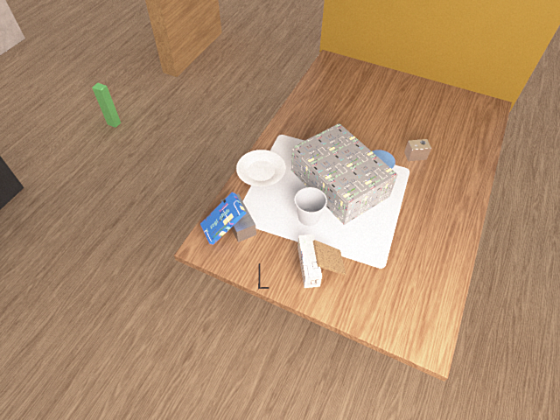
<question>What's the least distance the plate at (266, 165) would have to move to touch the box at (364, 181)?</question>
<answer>1.7 cm</answer>
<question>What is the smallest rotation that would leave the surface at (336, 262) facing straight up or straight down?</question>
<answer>40 deg</answer>
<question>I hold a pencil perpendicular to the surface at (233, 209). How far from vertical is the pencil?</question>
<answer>39 deg</answer>
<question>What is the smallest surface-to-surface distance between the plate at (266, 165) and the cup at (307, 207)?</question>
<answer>11.0 cm</answer>
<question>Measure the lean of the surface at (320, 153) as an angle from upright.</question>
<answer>90 deg</answer>
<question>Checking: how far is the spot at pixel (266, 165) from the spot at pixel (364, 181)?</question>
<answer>31.7 cm</answer>
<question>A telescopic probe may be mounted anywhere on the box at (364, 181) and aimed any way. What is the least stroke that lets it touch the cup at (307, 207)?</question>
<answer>1.9 cm</answer>
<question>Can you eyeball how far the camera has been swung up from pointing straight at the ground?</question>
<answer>36 deg</answer>
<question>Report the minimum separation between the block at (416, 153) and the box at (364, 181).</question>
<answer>14.6 cm</answer>
